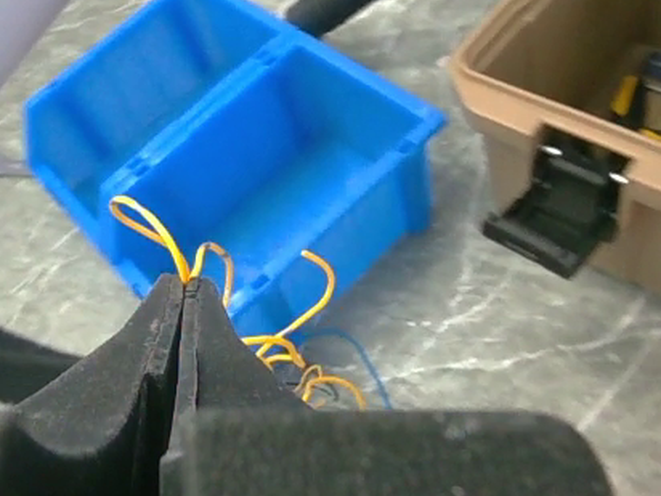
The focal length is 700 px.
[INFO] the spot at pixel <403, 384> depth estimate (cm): 51.8
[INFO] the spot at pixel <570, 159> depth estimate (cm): 39.8
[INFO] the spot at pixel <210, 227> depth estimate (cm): 60.4
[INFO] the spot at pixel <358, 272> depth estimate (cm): 55.8
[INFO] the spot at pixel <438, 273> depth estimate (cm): 55.5
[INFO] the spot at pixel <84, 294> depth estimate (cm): 61.4
